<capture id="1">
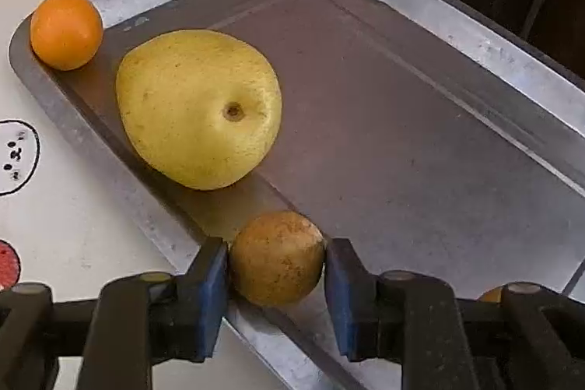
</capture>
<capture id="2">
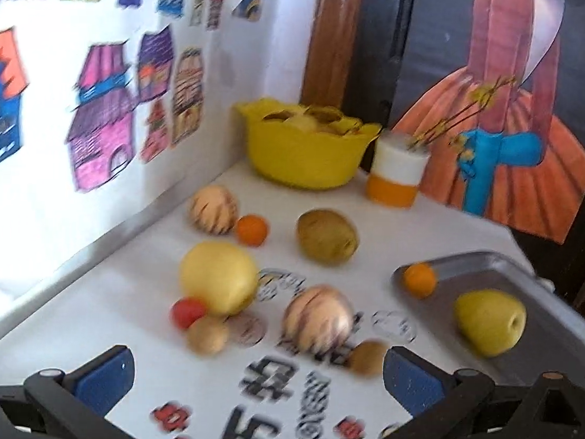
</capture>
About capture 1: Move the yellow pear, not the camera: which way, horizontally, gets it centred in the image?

Right.

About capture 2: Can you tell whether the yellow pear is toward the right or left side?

Right.

